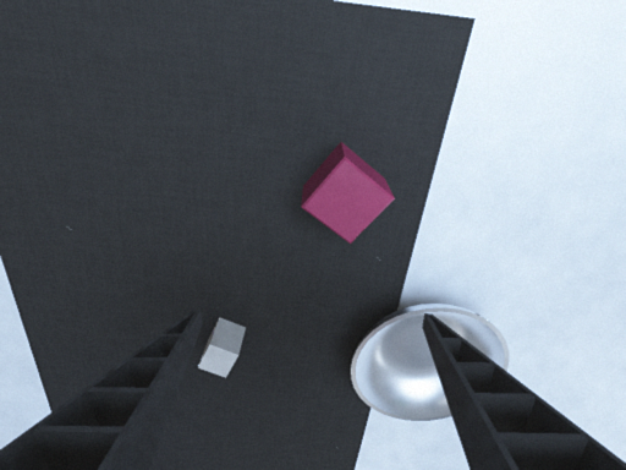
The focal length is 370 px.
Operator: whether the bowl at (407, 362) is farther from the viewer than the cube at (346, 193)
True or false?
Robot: True
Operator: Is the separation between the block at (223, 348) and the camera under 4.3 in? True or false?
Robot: False
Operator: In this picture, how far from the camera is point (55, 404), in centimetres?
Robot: Somewhere near 30.0 cm.
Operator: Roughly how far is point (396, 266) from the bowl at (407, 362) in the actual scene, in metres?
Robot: Approximately 0.082 m.
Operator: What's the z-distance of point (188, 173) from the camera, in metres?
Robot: Its depth is about 0.209 m.
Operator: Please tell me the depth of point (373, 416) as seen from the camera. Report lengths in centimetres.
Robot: Its depth is about 30.4 cm.
